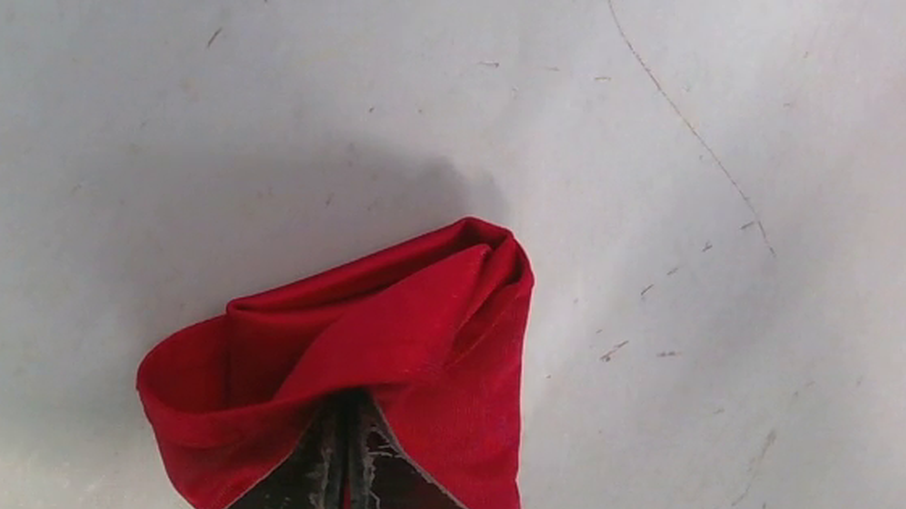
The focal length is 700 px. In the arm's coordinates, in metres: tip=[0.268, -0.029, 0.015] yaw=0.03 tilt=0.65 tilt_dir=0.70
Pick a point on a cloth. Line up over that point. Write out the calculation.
Cloth: at (427, 340)
Spot straight below the gripper: (324, 387)
Error right in the picture ≈ 0.016 m
Error up in the picture ≈ 0.015 m
Picture right, in the arm's axes = (cos(yaw), sin(yaw)) = (cos(0.03), sin(0.03)) = (1.000, 0.030)
Picture up, in the arm's axes = (-sin(yaw), cos(yaw)) = (-0.030, 1.000)
Move = error right × picture right + error up × picture up = 0.016 × (1.000, 0.030) + 0.015 × (-0.030, 1.000) = (0.016, 0.015) m
Target = tip + move = (0.268, -0.029) + (0.016, 0.015) = (0.284, -0.014) m
Length of the move = √(0.016² + 0.015²) = 0.022 m
Lined up to begin with (within 0.02 m)? 0.022 ≥ 0.02, so no
